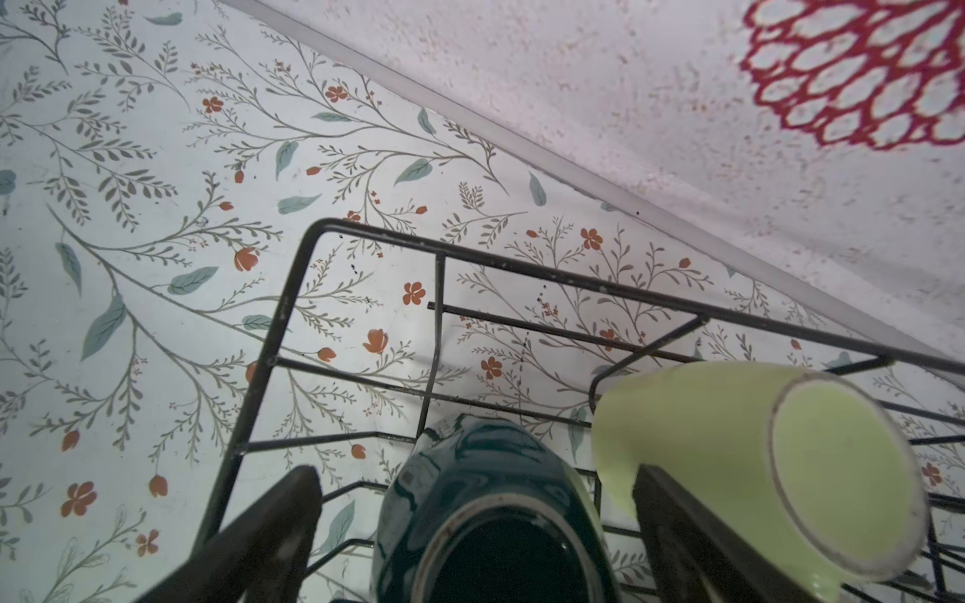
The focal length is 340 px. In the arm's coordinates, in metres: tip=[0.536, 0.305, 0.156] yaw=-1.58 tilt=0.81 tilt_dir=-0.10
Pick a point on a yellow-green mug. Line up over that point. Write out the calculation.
Yellow-green mug: pixel (782, 446)
Going straight down, the gripper lands at: (475, 485)
Error right in the image ~ 0.101 m
Error up in the image ~ 0.008 m
Image right, in the arm's axes = (cos(yaw), sin(yaw)) = (cos(-1.58), sin(-1.58)) = (-0.009, -1.000)
Image up, in the arm's axes = (-sin(yaw), cos(yaw)) = (1.000, -0.009)
Move = error right * image right + error up * image up = 0.101 * (-0.009, -1.000) + 0.008 * (1.000, -0.009) = (0.007, -0.101) m
Target = tip + move = (0.536, 0.305) + (0.007, -0.101) = (0.543, 0.204) m
Length of the move = sqrt(0.007**2 + (-0.101)**2) = 0.101 m
Lined up already (within 0.02 m)? 0.101 >= 0.02, so no
